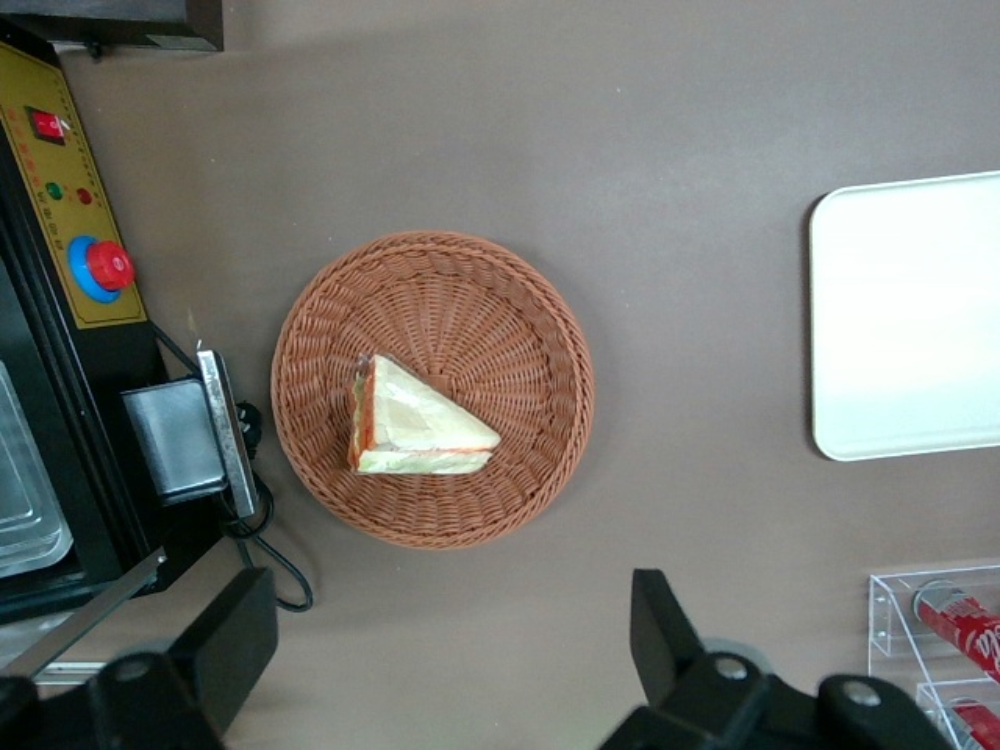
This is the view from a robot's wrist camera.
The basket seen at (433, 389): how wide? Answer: 0.29 m
